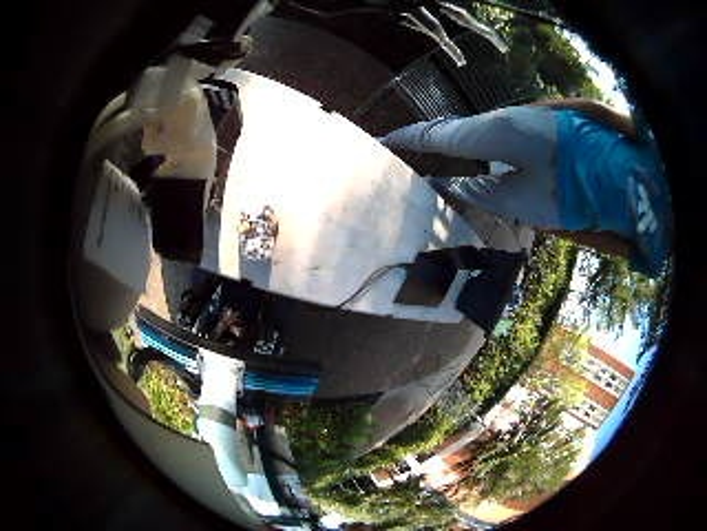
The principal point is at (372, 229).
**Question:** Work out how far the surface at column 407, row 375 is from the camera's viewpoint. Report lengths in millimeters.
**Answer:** 1917

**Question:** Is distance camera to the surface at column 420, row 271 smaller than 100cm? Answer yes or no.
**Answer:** yes

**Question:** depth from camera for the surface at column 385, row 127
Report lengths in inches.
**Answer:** 39

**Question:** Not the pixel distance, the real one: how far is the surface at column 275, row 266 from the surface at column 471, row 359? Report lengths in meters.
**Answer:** 4.86

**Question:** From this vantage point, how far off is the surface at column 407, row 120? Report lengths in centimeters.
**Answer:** 104

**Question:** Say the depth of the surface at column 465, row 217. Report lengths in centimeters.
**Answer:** 155

